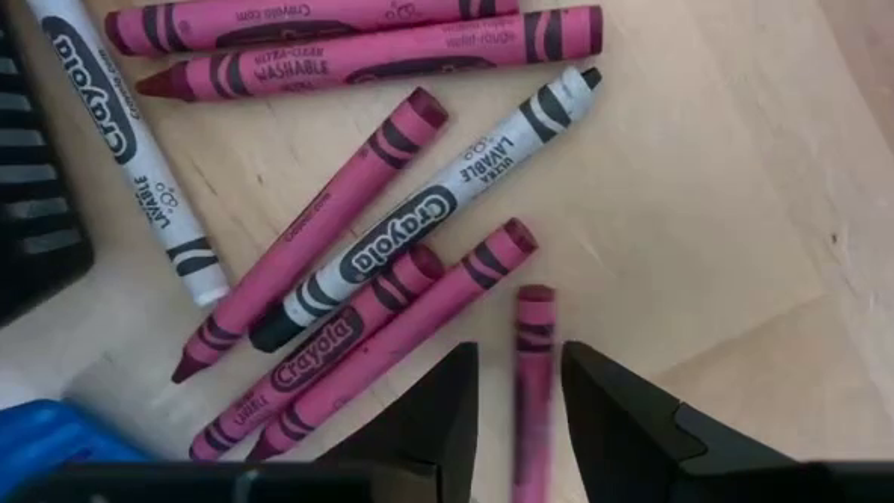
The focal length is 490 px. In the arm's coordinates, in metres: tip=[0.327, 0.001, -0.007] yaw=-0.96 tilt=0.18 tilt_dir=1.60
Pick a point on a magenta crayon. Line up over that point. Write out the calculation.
Magenta crayon: at (559, 35)
Spot straight below the gripper: (529, 358)
Error right in the image: about 0.004 m
Error up in the image: about 0.065 m
Image right, in the arm's axes = (cos(yaw), sin(yaw)) = (cos(-0.96), sin(-0.96)) = (0.574, -0.819)
Image up, in the arm's axes = (-sin(yaw), cos(yaw)) = (0.819, 0.574)
Move = error right * image right + error up * image up = 0.004 * (0.574, -0.819) + 0.065 * (0.819, 0.574) = (0.056, 0.034) m
New position = tip + move = (0.327, 0.001) + (0.056, 0.034) = (0.383, 0.035) m
Length of the move = sqrt(0.056^2 + 0.034^2) = 0.066 m
Lined up to begin with (within 0.02 m)? 0.066 >= 0.02, so no
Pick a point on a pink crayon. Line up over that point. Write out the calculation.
Pink crayon: at (505, 249)
Spot straight below the gripper: (529, 358)
Error right in the image: about -0.005 m
Error up in the image: about 0.026 m
Image right, in the arm's axes = (cos(yaw), sin(yaw)) = (cos(-0.96), sin(-0.96)) = (0.574, -0.819)
Image up, in the arm's axes = (-sin(yaw), cos(yaw)) = (0.819, 0.574)
Move = error right * image right + error up * image up = -0.005 * (0.574, -0.819) + 0.026 * (0.819, 0.574) = (0.018, 0.019) m
New position = tip + move = (0.327, 0.001) + (0.018, 0.019) = (0.345, 0.020) m
Length of the move = sqrt(0.018^2 + 0.019^2) = 0.026 m
Lined up to begin with (within 0.02 m)? 0.026 >= 0.02, so no
